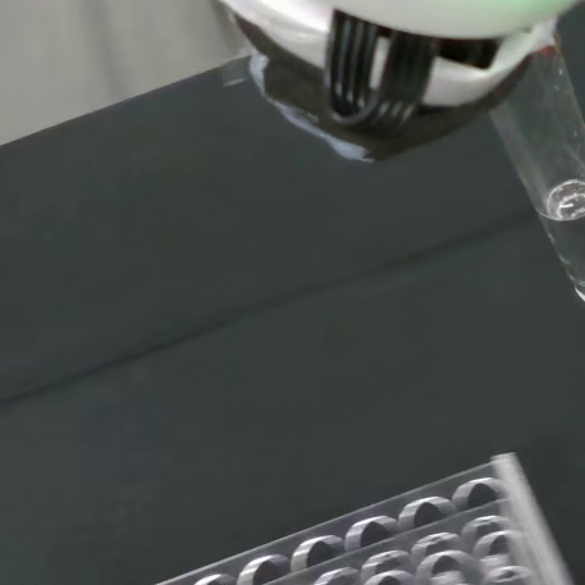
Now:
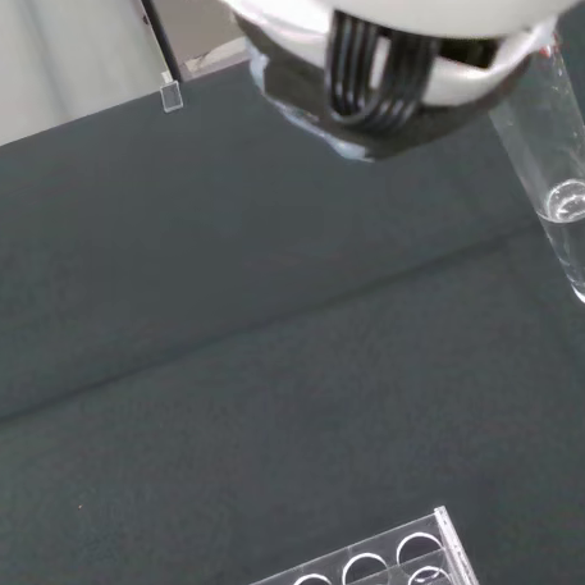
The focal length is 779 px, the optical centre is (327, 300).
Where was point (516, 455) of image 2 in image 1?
[579, 412]
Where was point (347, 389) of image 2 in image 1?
[407, 350]
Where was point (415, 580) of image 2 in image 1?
[481, 525]
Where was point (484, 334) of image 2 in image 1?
[545, 296]
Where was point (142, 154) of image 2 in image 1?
[200, 128]
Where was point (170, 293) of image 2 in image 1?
[230, 260]
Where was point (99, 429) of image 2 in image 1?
[163, 388]
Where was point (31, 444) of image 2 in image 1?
[98, 402]
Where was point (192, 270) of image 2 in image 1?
[251, 238]
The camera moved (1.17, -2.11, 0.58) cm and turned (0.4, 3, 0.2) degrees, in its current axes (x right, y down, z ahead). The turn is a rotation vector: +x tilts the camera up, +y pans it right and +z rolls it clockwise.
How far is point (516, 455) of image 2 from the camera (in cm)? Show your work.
In image 1: (579, 412)
Lens distortion: small
With the camera's turn undone = (579, 412) rotated by (-0.4, -3, -0.2) degrees = (535, 415)
Disparity in y = 415 - 455 = -40 px
Pixels from centre = 415 - 300 = 115 px
Depth = (focal length * move down - pixels from centre * move ahead) / disparity = (779 * (-2.11) - 115 * 0.58) / (-40) = (-1643.69 - 66.7) / (-40) = -1710.39 / (-40) = 42.8 cm
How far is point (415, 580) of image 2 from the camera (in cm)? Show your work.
In image 1: (481, 525)
Lens distortion: small
With the camera's turn undone = (481, 525) rotated by (-0.4, -3, -0.2) degrees = (440, 528)
Disparity in y = 528 - 580 = -52 px
Pixels from centre = 528 - 300 = 228 px
Depth = (focal length * move down - pixels from centre * move ahead) / disparity = (779 * (-2.11) - 228 * 0.58) / (-52) = (-1643.69 - 132.24) / (-52) = -1775.93 / (-52) = 34.2 cm
